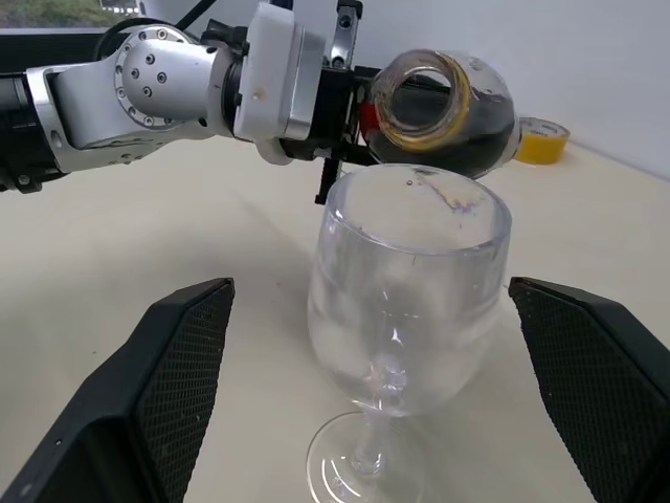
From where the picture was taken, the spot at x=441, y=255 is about 12 centimetres away.
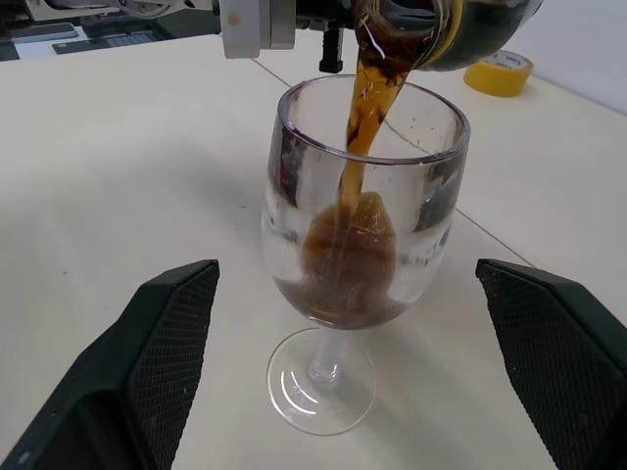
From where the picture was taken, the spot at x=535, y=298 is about 8 centimetres away.
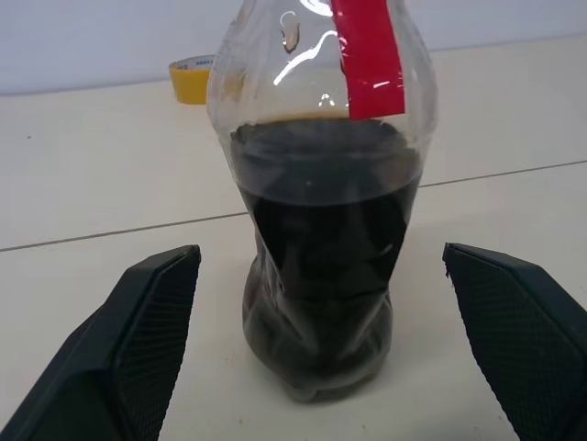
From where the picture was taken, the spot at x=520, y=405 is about 7 centimetres away.
